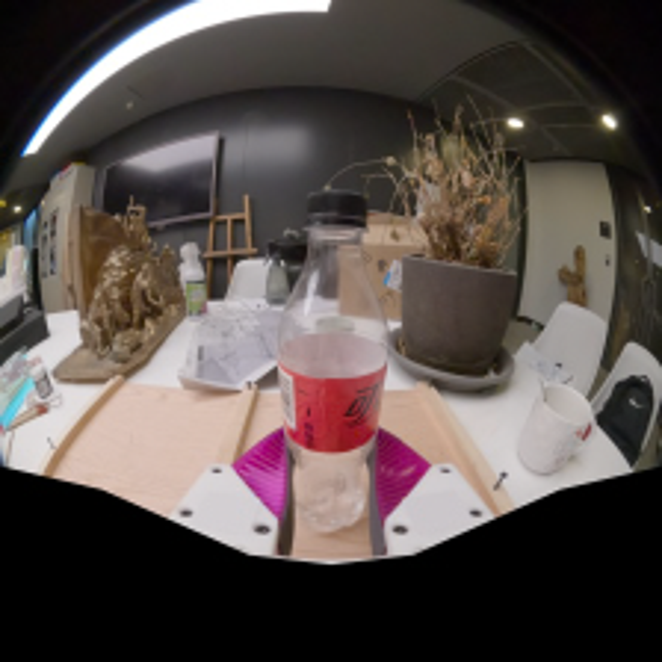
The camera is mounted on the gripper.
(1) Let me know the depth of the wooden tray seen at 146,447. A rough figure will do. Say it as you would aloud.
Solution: twenty-three centimetres
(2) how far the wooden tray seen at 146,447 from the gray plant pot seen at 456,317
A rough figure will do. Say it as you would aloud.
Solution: forty-seven centimetres
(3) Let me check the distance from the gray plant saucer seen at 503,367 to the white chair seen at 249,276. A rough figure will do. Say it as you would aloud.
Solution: one hundred twenty-one centimetres
